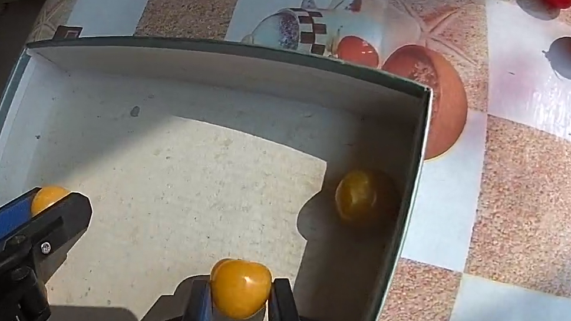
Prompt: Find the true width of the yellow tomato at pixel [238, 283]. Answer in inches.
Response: 0.8

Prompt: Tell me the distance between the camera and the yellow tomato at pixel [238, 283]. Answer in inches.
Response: 4.5

